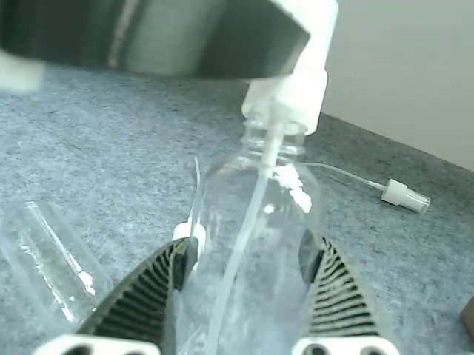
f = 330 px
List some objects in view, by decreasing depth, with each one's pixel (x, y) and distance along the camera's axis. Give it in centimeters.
white spray nozzle: [396, 193], 32.8 cm
clear plastic bottle: [60, 276], 22.9 cm
clear plastic bottle: [266, 310], 11.4 cm

